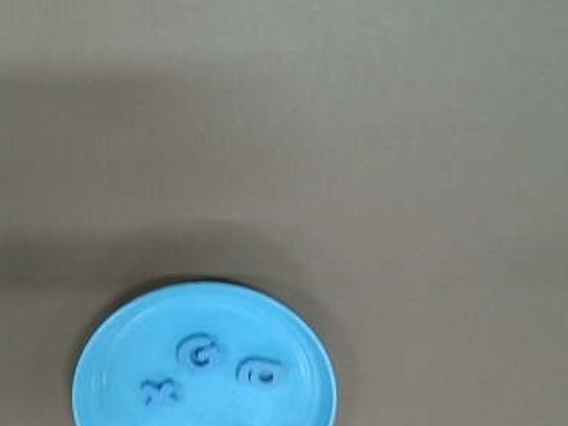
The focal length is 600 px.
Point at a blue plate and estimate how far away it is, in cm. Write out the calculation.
Pixel: (204, 392)
Opposite edges: (72, 396), (335, 396)
Size in pixels = 335 − 72 = 263 px
Real size ≈ 19.7 cm
Distance from the camera = focal length × real size ÷ size in pixels = 600 × 19.7 ÷ 263 = 44.9 cm
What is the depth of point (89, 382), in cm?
44.6
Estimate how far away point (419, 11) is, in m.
0.366
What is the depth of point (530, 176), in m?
0.405
